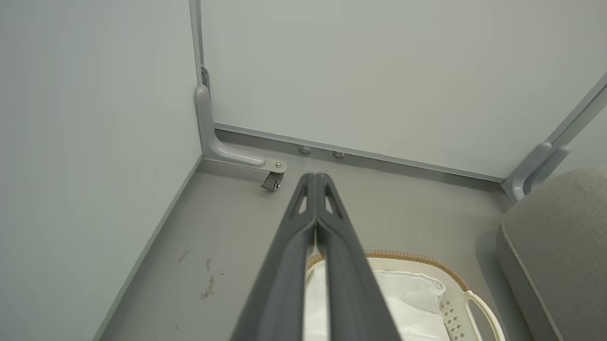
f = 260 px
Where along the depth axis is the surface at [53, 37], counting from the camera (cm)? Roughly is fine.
Around 20 cm
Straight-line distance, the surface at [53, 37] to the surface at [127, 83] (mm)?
Around 108 mm
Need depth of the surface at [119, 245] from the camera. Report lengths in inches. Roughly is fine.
Around 14 in
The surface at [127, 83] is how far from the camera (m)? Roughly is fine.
Around 0.31 m
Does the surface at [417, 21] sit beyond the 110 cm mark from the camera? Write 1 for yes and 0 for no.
0
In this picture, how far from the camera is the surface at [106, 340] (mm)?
Around 403 mm
